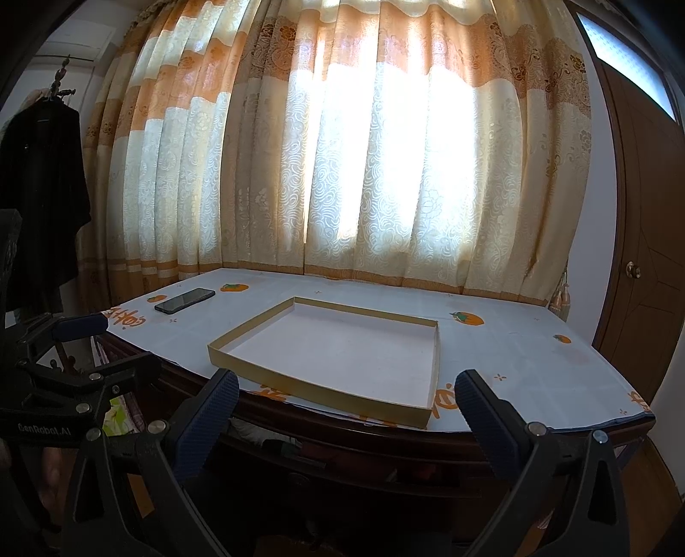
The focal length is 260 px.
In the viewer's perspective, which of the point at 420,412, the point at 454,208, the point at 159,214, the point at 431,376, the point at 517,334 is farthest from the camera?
the point at 159,214

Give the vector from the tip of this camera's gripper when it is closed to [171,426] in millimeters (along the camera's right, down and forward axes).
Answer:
(-56, 4, -68)

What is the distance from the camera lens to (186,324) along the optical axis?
1.410ft

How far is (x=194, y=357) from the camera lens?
1.089ft

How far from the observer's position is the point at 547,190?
0.51 m

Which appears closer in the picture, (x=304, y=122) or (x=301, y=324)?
(x=301, y=324)

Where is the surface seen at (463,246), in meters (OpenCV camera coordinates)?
(0.314, -0.132, 0.652)

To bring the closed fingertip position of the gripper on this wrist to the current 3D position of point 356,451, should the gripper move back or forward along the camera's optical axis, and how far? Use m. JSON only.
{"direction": "forward", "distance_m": 0.118}

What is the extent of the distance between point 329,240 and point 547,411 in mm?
689

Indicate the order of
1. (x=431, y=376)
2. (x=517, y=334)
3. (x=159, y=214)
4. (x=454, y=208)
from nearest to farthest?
(x=431, y=376) < (x=517, y=334) < (x=454, y=208) < (x=159, y=214)

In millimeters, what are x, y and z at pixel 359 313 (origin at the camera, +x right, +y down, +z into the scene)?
(26, 36, 513)

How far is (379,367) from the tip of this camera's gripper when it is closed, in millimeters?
237

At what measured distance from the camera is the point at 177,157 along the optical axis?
73.0cm

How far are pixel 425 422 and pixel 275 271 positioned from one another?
2.370ft

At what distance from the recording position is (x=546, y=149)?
47.3 cm

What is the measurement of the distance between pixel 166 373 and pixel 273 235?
58.9 centimetres

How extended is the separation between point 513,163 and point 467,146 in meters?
0.14

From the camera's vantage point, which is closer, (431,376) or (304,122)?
(431,376)

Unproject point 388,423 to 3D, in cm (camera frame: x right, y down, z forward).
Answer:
(4.4, 13.3, 24.8)

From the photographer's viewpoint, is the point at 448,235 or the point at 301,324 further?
the point at 448,235

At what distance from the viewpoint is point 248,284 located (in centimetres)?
70.3

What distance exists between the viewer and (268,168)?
28.83 inches

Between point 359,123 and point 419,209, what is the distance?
1.001 ft

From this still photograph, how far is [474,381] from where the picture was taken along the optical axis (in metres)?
0.09

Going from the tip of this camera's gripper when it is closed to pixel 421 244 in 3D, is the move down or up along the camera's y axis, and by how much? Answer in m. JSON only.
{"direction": "up", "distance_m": 0.173}

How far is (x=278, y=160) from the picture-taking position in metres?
0.72

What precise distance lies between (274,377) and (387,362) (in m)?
0.17
